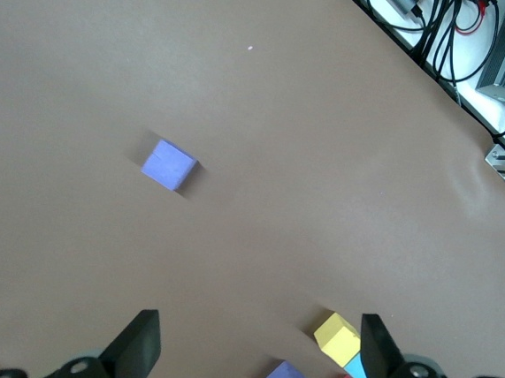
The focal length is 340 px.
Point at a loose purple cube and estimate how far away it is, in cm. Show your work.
Pixel: (169, 164)
Opposite edges: (150, 153), (187, 178)
Apparent span = √((187 − 150)² + (178 − 153)²) = 45 px
Actual span ≈ 6.8 cm
Depth = focal length × actual span ÷ apparent span = 340 × 6.8 ÷ 45 = 51.4 cm
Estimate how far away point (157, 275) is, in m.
0.63
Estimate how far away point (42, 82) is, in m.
0.56
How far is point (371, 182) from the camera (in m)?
0.66
